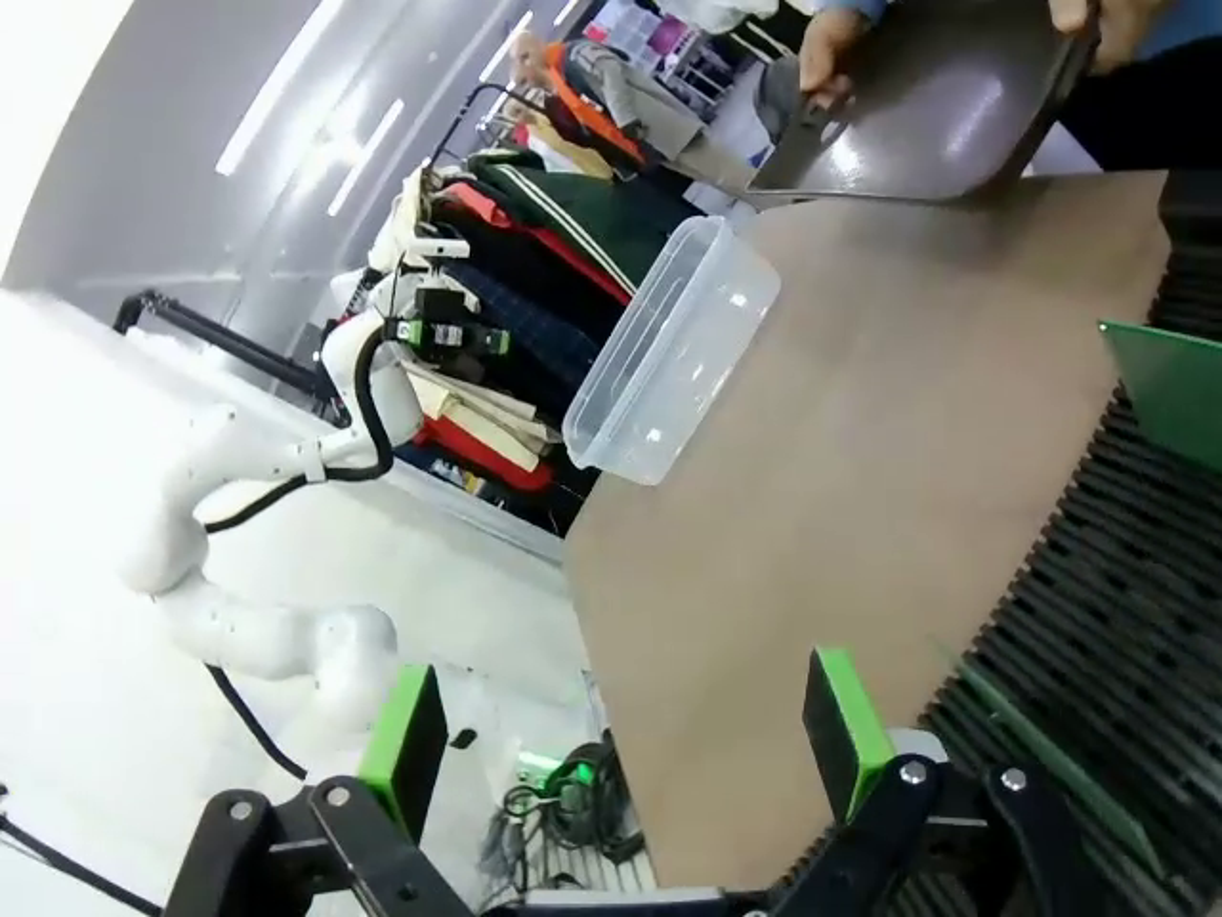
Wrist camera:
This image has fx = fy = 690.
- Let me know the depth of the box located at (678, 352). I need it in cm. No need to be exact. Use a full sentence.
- In camera coordinates, the box located at (678, 352) has a depth of 73cm.
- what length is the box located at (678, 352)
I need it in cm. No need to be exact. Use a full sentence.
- The longest measurement of the box located at (678, 352) is around 30cm.
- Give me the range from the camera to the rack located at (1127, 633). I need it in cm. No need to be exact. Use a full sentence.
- The estimated depth of the rack located at (1127, 633) from the camera is 22cm.
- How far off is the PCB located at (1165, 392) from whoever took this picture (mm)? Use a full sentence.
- From the lens, the PCB located at (1165, 392) is about 211mm away.
